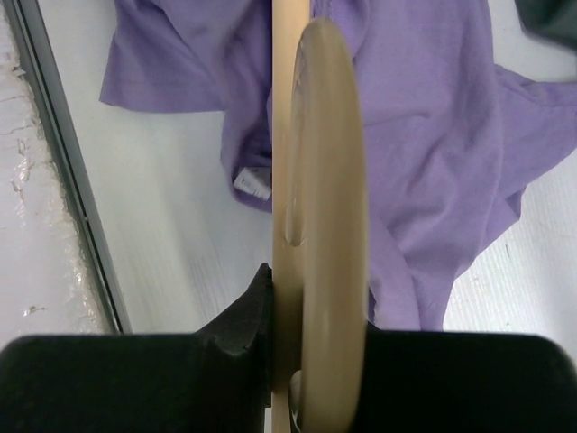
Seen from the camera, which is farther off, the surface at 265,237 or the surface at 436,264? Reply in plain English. Between the surface at 265,237 and the surface at 436,264, the object deeper in the scene is the surface at 265,237.
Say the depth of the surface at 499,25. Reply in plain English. The depth of the surface at 499,25 is 0.244 metres.
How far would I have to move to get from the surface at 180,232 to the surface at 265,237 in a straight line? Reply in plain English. The distance separating the surface at 180,232 and the surface at 265,237 is roughly 0.060 metres.
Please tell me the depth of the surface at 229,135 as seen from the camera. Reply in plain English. Along the camera's viewing axis, the surface at 229,135 is 0.221 metres out.
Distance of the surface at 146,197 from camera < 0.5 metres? Yep
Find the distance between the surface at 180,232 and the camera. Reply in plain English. The camera is separated from the surface at 180,232 by 0.248 metres.
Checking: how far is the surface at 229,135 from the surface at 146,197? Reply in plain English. Measured in 3D, the distance from the surface at 229,135 to the surface at 146,197 is 0.078 metres.
